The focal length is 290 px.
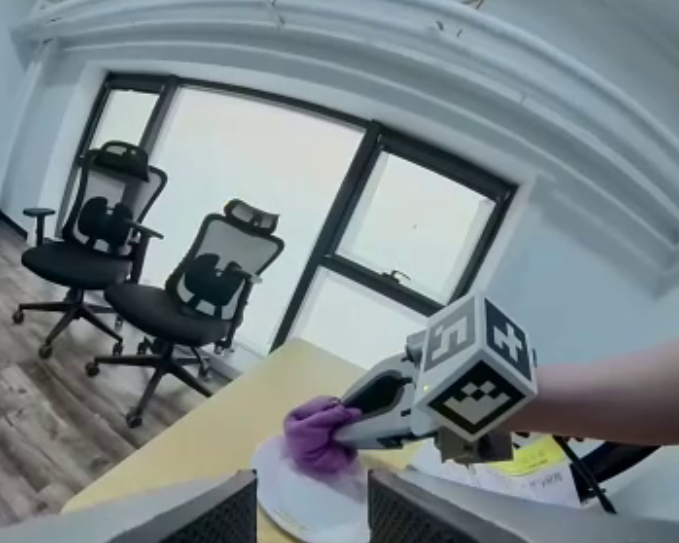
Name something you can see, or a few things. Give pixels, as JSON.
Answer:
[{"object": "window", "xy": [253, 176]}]

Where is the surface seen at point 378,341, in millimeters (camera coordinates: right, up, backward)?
(254, -443, -1849)

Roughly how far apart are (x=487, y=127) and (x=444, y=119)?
9.04 inches

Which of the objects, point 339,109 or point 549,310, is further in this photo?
point 339,109

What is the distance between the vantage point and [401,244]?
1.850m

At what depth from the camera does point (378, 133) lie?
1.803 meters

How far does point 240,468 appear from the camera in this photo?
24.3 cm

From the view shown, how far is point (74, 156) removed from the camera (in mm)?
2149

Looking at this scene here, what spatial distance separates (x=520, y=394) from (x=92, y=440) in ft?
4.348

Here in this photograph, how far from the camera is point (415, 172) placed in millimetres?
1825

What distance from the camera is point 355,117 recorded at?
6.023ft

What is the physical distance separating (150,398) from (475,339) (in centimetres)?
136.1

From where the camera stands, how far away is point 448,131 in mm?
1524

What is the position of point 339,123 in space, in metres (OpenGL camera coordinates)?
(0.010, 0.965, -1.884)

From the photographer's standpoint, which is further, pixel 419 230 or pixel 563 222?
pixel 419 230

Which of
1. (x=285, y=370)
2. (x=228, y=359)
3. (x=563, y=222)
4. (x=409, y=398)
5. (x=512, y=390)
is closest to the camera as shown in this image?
(x=512, y=390)

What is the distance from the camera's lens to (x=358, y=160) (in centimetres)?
182.0

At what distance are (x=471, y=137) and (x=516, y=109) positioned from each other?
289mm
